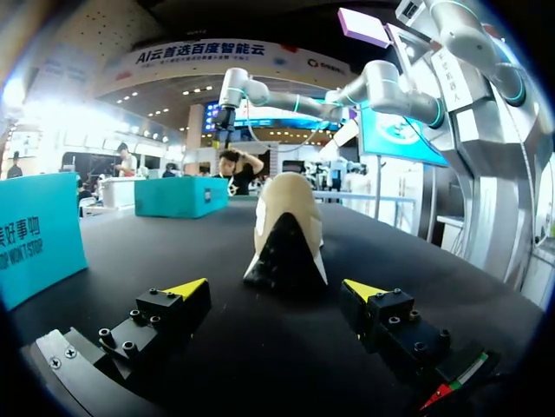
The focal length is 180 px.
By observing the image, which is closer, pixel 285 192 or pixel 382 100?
pixel 285 192

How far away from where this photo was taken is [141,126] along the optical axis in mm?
5313

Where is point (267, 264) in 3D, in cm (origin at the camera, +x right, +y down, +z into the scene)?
(-0.8, 5.1, 17.7)

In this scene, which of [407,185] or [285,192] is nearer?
[285,192]

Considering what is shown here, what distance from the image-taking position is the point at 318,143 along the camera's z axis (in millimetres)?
6787

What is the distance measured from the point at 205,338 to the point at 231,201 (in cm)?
99.8

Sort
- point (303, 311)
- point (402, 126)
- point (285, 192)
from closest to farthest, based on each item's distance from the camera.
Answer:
point (303, 311) → point (285, 192) → point (402, 126)

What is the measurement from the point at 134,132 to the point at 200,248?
25.770 ft

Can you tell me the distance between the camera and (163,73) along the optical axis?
423.9 cm

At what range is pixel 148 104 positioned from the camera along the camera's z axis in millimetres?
5174

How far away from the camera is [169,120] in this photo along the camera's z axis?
596.4cm

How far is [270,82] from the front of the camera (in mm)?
6043

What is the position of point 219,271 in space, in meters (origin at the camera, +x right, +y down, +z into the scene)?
(-0.074, 0.077, 0.225)

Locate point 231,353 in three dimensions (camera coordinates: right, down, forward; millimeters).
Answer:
(-31, 97, 97)

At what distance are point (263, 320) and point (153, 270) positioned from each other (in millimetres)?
168

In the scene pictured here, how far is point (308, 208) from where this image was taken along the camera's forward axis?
0.177 meters

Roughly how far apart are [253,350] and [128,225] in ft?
1.750

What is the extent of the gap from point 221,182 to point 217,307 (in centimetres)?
71.6

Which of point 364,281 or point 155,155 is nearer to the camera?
point 364,281

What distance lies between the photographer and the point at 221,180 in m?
0.803

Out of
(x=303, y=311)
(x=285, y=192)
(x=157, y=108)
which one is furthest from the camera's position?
(x=157, y=108)

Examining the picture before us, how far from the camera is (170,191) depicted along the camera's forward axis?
0.550 m

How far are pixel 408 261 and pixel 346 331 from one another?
20.2cm
